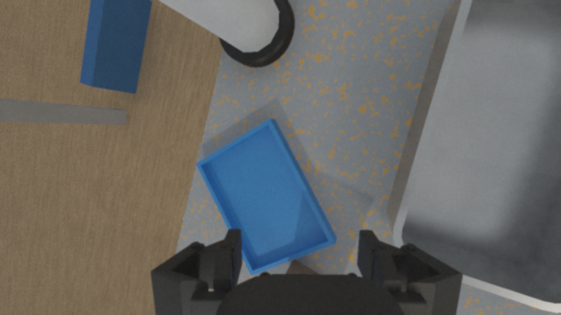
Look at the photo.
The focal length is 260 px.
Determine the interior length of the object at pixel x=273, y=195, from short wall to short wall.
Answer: ~147 mm
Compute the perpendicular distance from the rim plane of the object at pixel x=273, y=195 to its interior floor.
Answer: ~13 mm
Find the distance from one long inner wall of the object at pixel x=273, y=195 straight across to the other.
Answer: ~105 mm
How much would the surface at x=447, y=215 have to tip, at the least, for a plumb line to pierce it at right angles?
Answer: ~0 degrees
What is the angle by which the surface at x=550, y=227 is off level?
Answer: ~89 degrees
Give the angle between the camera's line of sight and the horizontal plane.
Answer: ~71 degrees
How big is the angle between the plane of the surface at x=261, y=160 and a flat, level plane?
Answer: ~0 degrees
